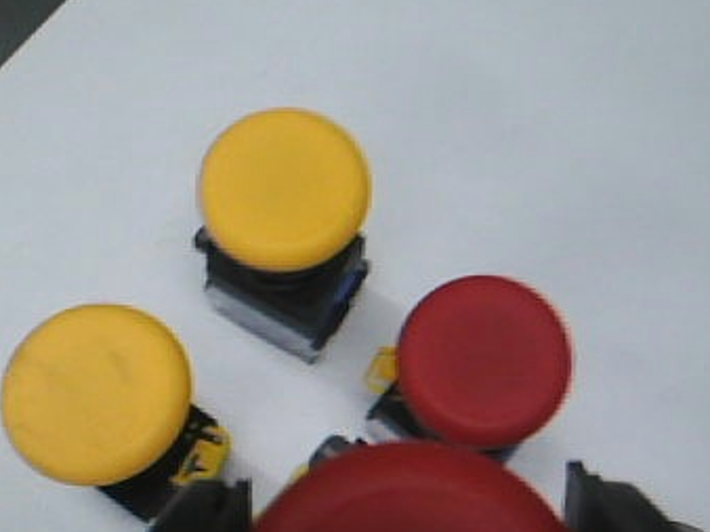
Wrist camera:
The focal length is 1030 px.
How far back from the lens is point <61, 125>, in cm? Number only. 32.1
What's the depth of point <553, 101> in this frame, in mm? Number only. 330
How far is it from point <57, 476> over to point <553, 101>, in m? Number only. 0.196
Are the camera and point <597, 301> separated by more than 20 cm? yes
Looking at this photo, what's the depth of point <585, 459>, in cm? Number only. 28.8
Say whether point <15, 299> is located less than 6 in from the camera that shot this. no
